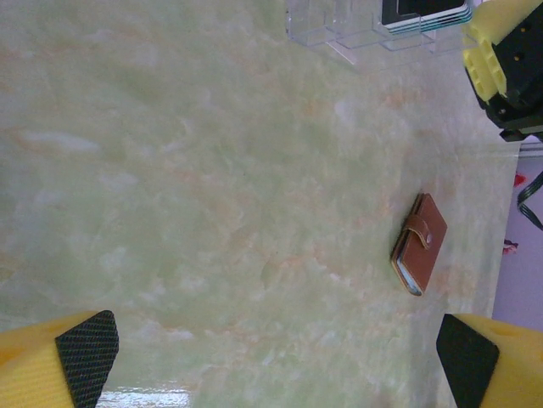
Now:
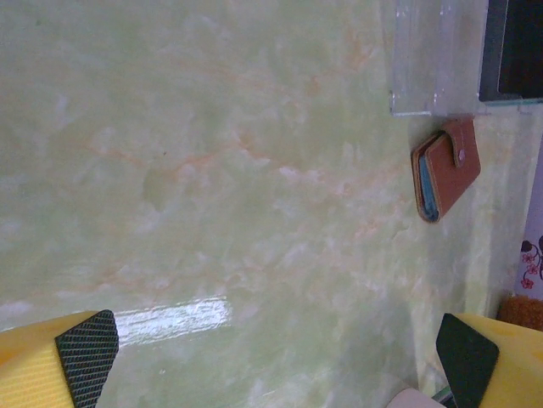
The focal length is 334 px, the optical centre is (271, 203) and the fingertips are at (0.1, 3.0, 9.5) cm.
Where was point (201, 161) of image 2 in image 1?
[292, 261]
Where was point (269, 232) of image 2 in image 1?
[316, 317]
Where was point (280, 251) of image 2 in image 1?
[320, 333]
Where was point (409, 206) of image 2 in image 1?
[402, 319]
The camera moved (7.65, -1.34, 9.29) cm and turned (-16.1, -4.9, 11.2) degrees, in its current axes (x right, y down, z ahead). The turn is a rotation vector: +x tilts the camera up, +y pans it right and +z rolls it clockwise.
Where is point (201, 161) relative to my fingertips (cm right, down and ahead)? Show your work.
Same point in image 1: (292, 261)
Lens distortion: small
With the camera's turn undone = (292, 261) rotated by (16.1, 4.9, -11.2) degrees = (322, 159)
Disparity in x = 322 - 201 = 121 px
Pixels from centre = 322 - 271 = 51 px
Depth = (focal length * move right - pixels from centre * move ahead) / disparity = (334 * 7.65 - 51 * 9.29) / 121 = (2555.1 - 473.79) / 121 = 2081.31 / 121 = 17.2 cm
Right of the camera = (x - centre x) * depth / focal length = (201 - 271) * 17.2 / 334 = -3.6 cm
Down from the camera = (y - centre y) * depth / focal length = (161 - 203) * 17.2 / 334 = -2.2 cm
From the fingertips = (right, down, depth) - fingertips = (-3.6, -2.2, 17.2) - (0.1, 3.0, 9.5) = (-3.7, -5.2, 7.7) cm
Would closing now pinch that exact spot? no
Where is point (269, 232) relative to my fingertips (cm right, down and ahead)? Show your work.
Same point in image 1: (316, 317)
Lens distortion: small
With the camera's turn undone = (316, 317) rotated by (16.1, 4.9, -11.2) degrees = (354, 207)
Disparity in x = 354 - 269 = 85 px
Pixels from centre = 354 - 271 = 83 px
Depth = (focal length * move right - pixels from centre * move ahead) / disparity = (334 * 7.65 - 83 * 9.29) / 85 = (2555.1 - 771.07) / 85 = 1784.03 / 85 = 21.0 cm
Right of the camera = (x - centre x) * depth / focal length = (269 - 271) * 21.0 / 334 = -0.1 cm
Down from the camera = (y - centre y) * depth / focal length = (232 - 203) * 21.0 / 334 = 1.8 cm
From the fingertips = (right, down, depth) - fingertips = (-0.1, 1.8, 21.0) - (0.1, 3.0, 9.5) = (-0.2, -1.2, 11.5) cm
Would closing now pinch that exact spot? no
